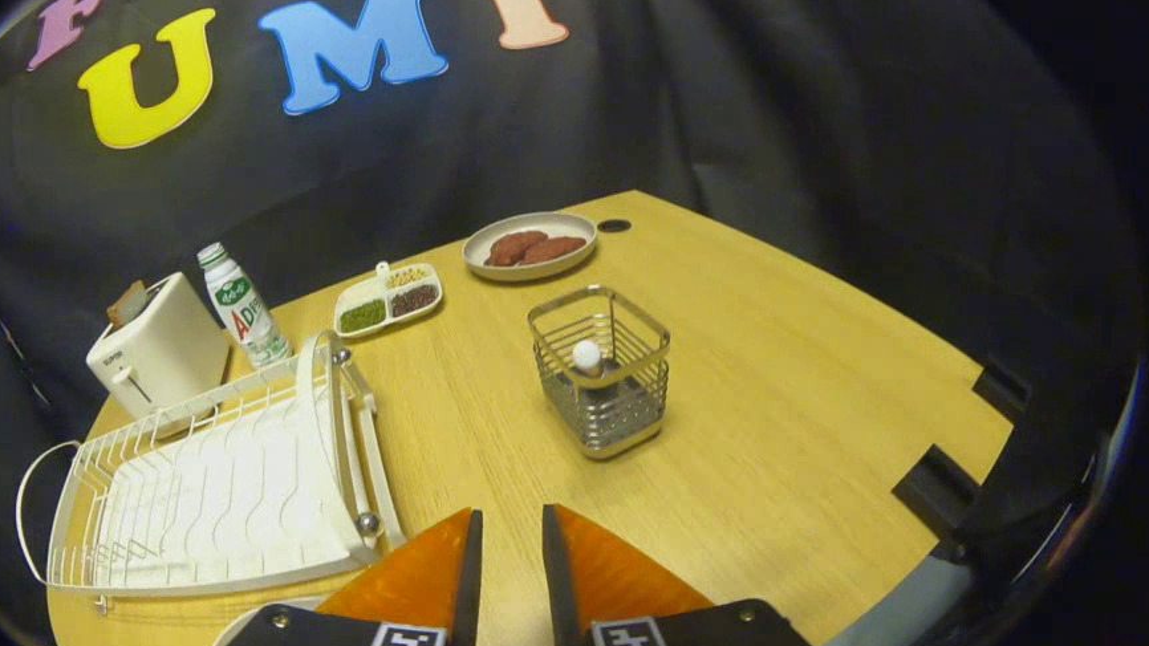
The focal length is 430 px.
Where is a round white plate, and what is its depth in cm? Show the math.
Position in the image: (561, 224)
Edge pixels: (464, 256), (596, 237)
Span in the image = √((596 - 464)² + (256 - 237)²) = 133 px
Physical span ≈ 21.1 cm
Distance from the camera = focal length · physical span / span in the image = 430 · 21.1 / 133 = 68.2 cm
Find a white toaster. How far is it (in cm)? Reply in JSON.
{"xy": [161, 354], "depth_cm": 37.5}
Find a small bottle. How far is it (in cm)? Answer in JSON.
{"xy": [238, 301], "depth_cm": 44.0}
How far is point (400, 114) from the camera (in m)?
0.733
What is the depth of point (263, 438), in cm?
39.2
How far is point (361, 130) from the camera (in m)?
0.720
